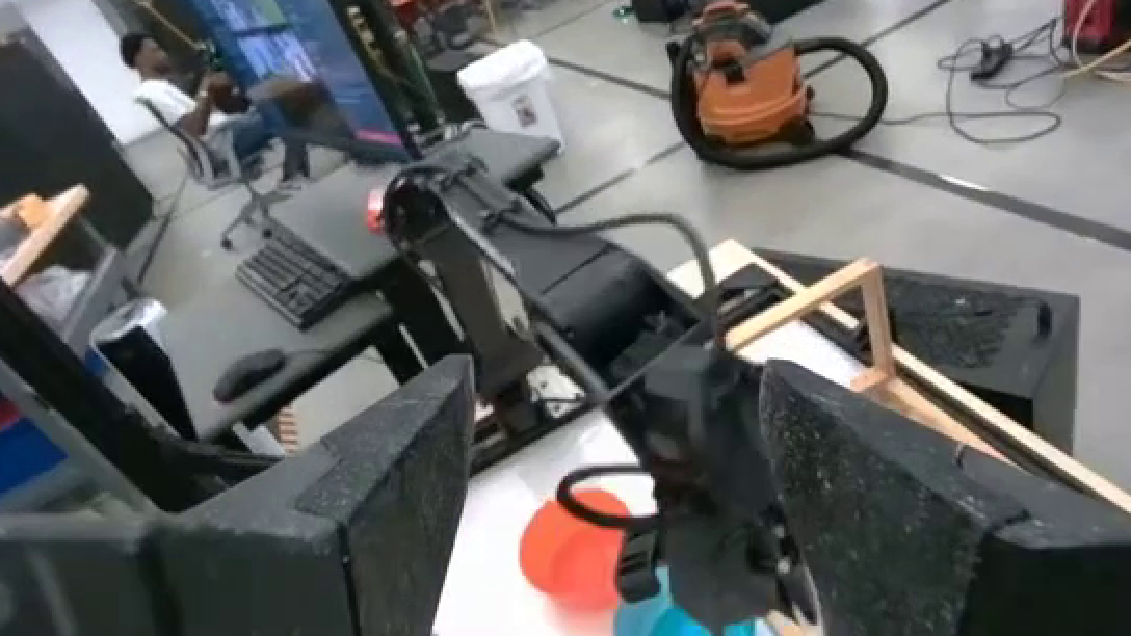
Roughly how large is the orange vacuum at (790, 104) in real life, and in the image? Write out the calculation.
True size ≈ 103.4 cm
Endpoints: (673, 63), (867, 132)
Size in the image = √((867 - 673)² + (132 - 63)²) = 206 px
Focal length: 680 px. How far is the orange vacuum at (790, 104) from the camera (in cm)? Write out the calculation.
Distance = focal length · true size / size in the image = 680 · 103.4 / 206 = 341.3 cm
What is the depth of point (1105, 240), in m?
2.03
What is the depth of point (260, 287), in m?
1.45
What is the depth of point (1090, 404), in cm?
156.0
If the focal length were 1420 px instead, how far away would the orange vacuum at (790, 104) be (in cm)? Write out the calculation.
Distance = focal length · true size / size in the image = 1420 · 103.4 / 206 = 712.8 cm
